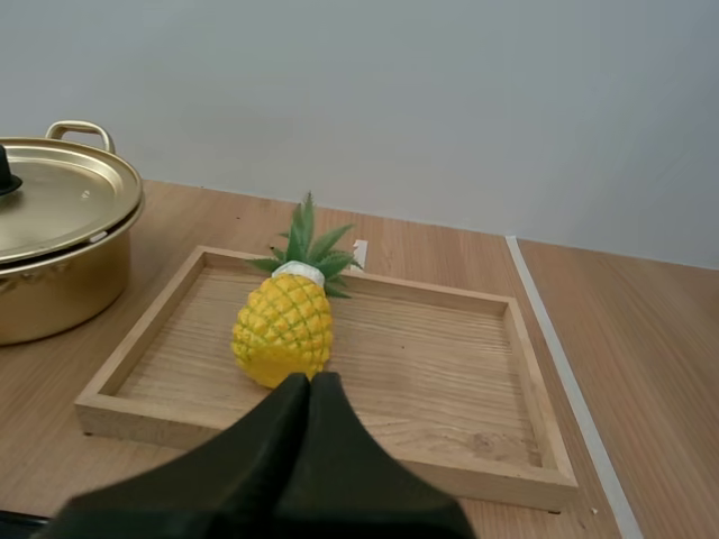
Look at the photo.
From the camera, how far is the spot at 248,259? Tell me briefly. -> I'd estimate 0.347 metres.
please estimate depth for the spot at 439,463
Tell me briefly. -> It's roughly 0.222 metres from the lens.
Could you estimate how far the spot at 10,372 is from the camera? Tell me briefly. -> Approximately 0.260 metres.
